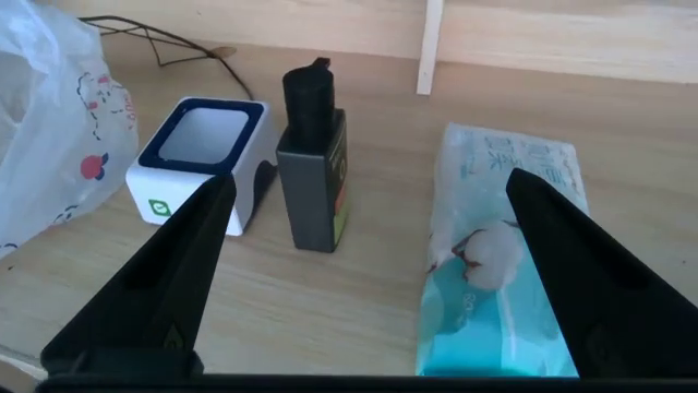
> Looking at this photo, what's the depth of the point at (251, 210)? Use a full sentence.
Measured from the camera, the point at (251, 210) is 29.5 cm away.
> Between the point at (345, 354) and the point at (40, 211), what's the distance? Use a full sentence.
The estimated distance from the point at (40, 211) to the point at (345, 354) is 26.0 cm.
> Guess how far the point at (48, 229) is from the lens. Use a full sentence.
Seen from the camera, the point at (48, 229) lies at a depth of 30.4 cm.
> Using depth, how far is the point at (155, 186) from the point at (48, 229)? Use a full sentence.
The direct distance between the point at (155, 186) and the point at (48, 229) works out to 12.1 cm.
